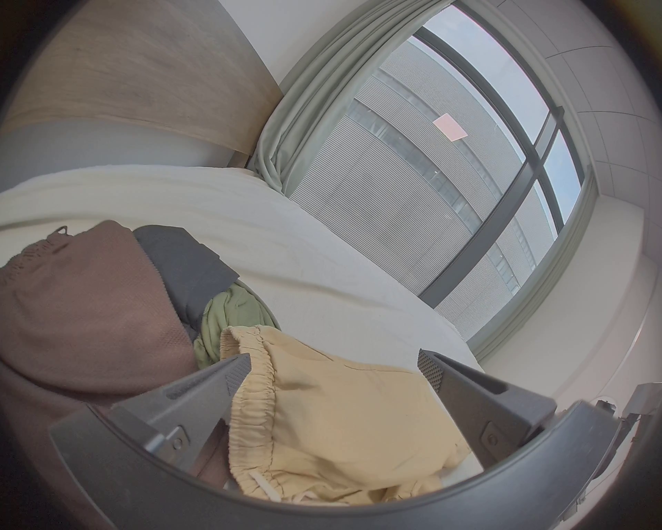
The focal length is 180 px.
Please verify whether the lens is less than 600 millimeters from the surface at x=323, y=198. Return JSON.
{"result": false}
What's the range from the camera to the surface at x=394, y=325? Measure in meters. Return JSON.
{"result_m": 0.536}
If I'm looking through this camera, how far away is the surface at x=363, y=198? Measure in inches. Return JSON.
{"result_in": 43.2}
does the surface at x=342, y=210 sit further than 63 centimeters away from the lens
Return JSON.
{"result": true}
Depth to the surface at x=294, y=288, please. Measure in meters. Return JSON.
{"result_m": 0.357}
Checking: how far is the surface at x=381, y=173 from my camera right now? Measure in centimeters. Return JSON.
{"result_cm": 103.0}
